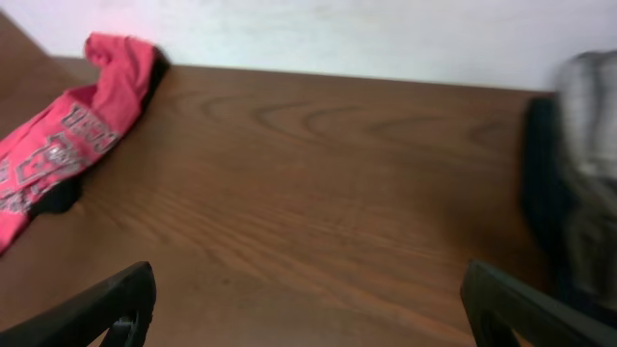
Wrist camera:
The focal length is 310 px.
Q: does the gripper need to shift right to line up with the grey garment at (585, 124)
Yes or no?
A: yes
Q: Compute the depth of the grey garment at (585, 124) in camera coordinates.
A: 29.5 centimeters
